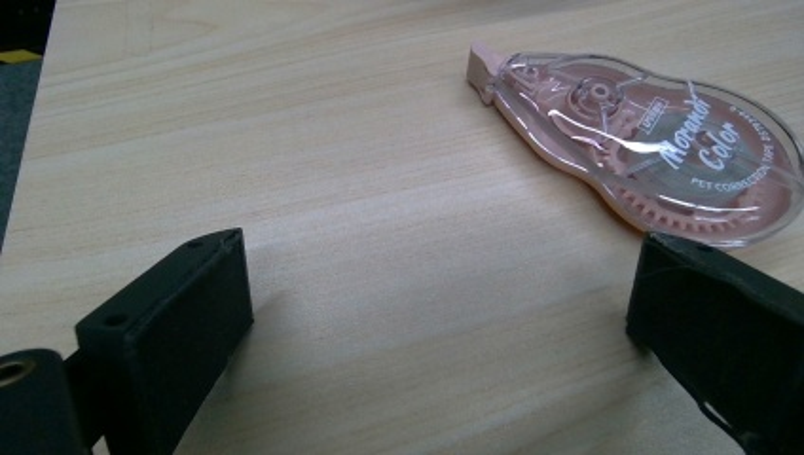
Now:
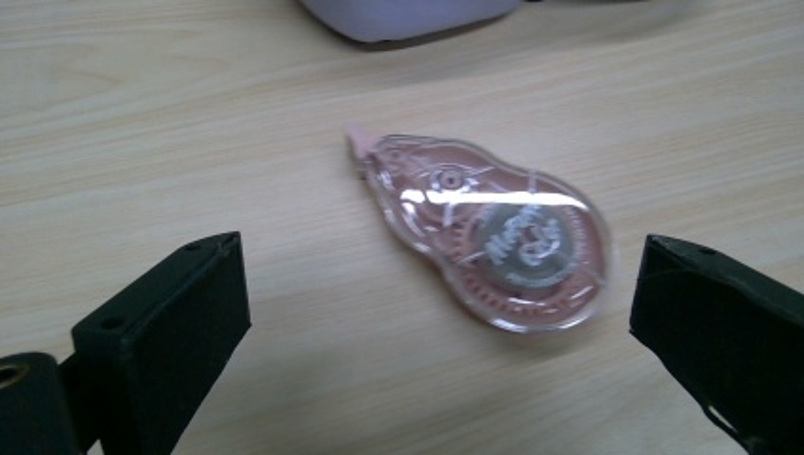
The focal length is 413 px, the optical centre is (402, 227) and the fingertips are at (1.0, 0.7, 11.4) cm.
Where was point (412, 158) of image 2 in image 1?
[548, 74]
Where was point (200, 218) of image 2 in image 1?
[318, 148]
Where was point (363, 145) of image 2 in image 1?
[491, 63]
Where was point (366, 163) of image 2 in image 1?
[498, 82]
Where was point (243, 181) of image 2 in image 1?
[359, 111]
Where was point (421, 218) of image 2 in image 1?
[570, 133]
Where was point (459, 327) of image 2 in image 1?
[625, 248]
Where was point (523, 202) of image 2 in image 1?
[688, 109]
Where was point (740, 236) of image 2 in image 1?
out of view
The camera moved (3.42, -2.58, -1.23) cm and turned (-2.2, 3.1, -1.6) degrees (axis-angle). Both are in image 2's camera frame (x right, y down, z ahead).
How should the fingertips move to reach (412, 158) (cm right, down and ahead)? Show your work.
In image 1: (548, 74)
Lens distortion: small
Without the rotation = (548, 74) rotated by (2.2, -3.1, 1.6) degrees = (530, 62)
Shift in x = 530 - 412 = 118 px
Pixels from centre = 530 - 402 = 128 px
Depth = (focal length × move right - pixels from centre × move ahead) / shift = (413 × 3.42 - 128 × (-1.23)) / 118 = (1412.46 - (-157.44)) / 118 = 1569.9 / 118 = 13.3 cm
Right of the camera = (x - centre x) × depth / focal length = (412 - 402) × 13.3 / 413 = 0.3 cm
Down from the camera = (y - centre y) × depth / focal length = (158 - 227) × 13.3 / 413 = -2.2 cm
Offset = (right, down, depth) - fingertips = (0.3, -2.2, 13.3) - (1.0, 0.7, 11.4) = (-0.7, -2.9, 1.9) cm
Is that point where the fingertips would close? no
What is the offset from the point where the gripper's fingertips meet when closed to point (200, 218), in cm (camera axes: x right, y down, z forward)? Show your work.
In image 1: (318, 148)
Lens distortion: small
Without the rotation = (318, 148) rotated by (2.2, -3.1, 1.6) degrees = (296, 128)
Shift in x = 296 - 200 = 96 px
Pixels from centre = 296 - 402 = -106 px
Depth = (focal length × move right - pixels from centre × move ahead) / shift = (413 × 3.42 - (-106) × (-1.23)) / 96 = (1412.46 - 130.38) / 96 = 1282.08 / 96 = 13.4 cm
Right of the camera = (x - centre x) × depth / focal length = (200 - 402) × 13.4 / 413 = -6.6 cm
Down from the camera = (y - centre y) × depth / focal length = (218 - 227) × 13.4 / 413 = -0.3 cm
Offset = (right, down, depth) - fingertips = (-6.6, -0.3, 13.4) - (1.0, 0.7, 11.4) = (-7.6, -1.0, 2.0) cm
Is that point where the fingertips would close? no
